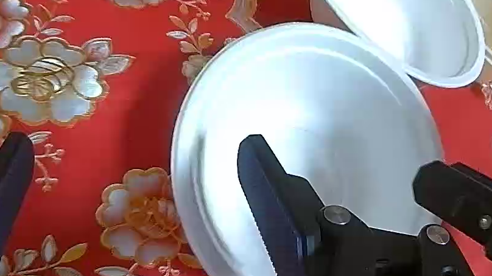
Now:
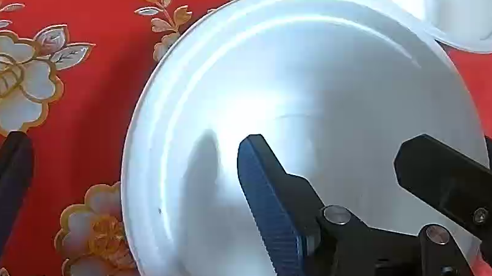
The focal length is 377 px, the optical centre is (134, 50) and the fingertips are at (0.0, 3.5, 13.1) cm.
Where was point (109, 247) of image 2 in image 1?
[141, 220]
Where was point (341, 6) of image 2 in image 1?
[339, 44]
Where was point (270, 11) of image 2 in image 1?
[283, 42]
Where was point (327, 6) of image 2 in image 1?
[328, 43]
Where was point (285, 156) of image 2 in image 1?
[286, 158]
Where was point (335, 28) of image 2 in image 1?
[333, 61]
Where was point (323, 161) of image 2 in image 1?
[315, 168]
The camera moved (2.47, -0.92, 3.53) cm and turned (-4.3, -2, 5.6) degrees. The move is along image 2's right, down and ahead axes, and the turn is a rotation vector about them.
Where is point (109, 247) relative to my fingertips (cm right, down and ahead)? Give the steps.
Match in image 1: (141, 220)
Lens distortion: too large to triangulate
Depth ≈ 12.3 cm
Right of the camera ≈ -0.9 cm
Down from the camera ≈ 7.1 cm
From the fingertips = (right, down, depth) - fingertips = (-0.9, 7.1, 12.3) - (0.0, 3.5, 13.1) = (-0.9, 3.6, -0.8) cm
Between the fingers? no
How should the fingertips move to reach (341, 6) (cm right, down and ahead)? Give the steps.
Match in image 1: (339, 44)
Lens distortion: too large to triangulate
Depth ≈ 12.0 cm
Right of the camera ≈ 7.4 cm
Down from the camera ≈ -1.6 cm
From the fingertips = (right, down, depth) - fingertips = (7.4, -1.6, 12.0) - (0.0, 3.5, 13.1) = (7.4, -5.1, -1.1) cm
Between the fingers? no
